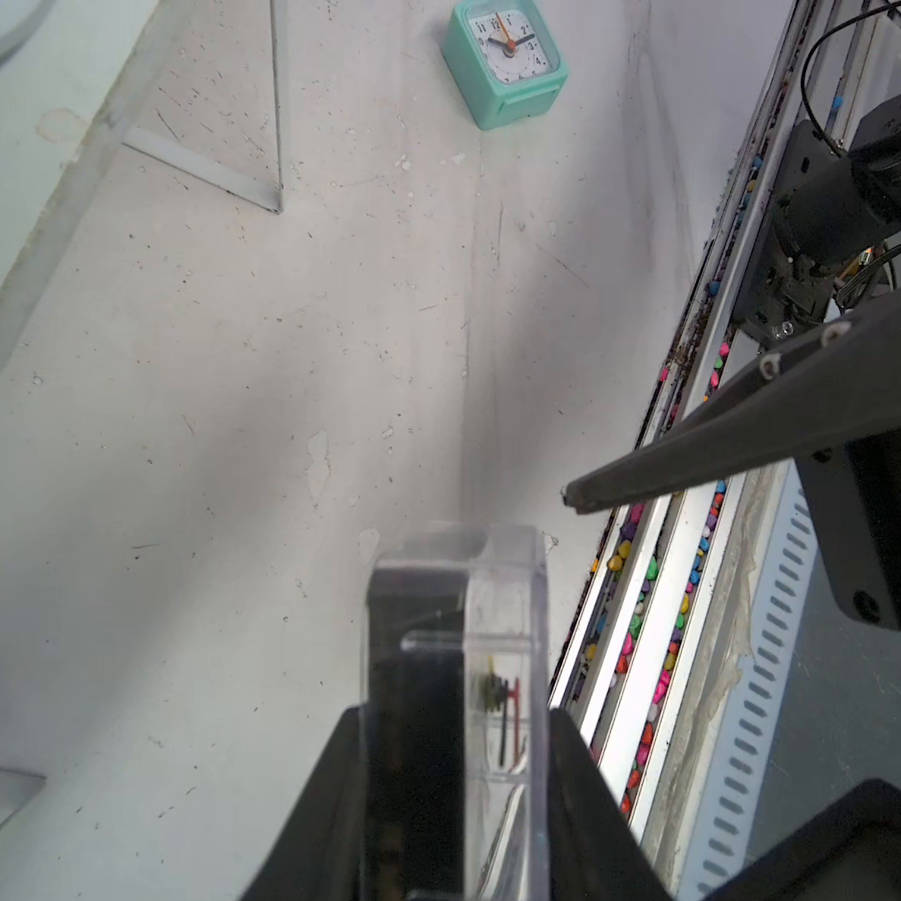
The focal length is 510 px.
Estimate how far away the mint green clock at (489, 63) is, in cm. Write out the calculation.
Physical size ≈ 7.0 cm
Opposite edges: (455, 80), (550, 34)
Size in the image = √((550 - 455)² + (80 - 34)²) = 106 px
Distance = focal length · physical size / size in the image = 510 · 7.0 / 106 = 33.7 cm
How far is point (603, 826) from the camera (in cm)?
6.2
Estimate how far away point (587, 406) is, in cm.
33.0
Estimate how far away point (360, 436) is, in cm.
28.1
